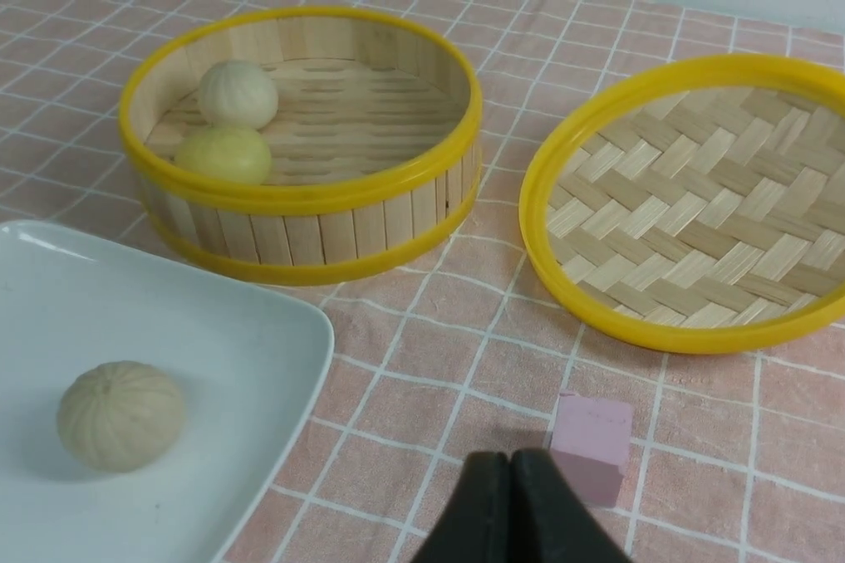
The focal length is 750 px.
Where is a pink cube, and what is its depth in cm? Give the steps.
Position in the image: (595, 420)
Endpoints: (551, 442), (628, 457)
Apparent span = √((628 − 551)² + (457 − 442)²) = 78 px
True span ≈ 3.4 cm
Depth = focal length × true span / apparent span = 750 × 3.4 / 78 = 32.7 cm
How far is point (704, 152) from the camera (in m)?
0.488
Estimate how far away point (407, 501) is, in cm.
34.8
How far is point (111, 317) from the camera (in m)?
0.420
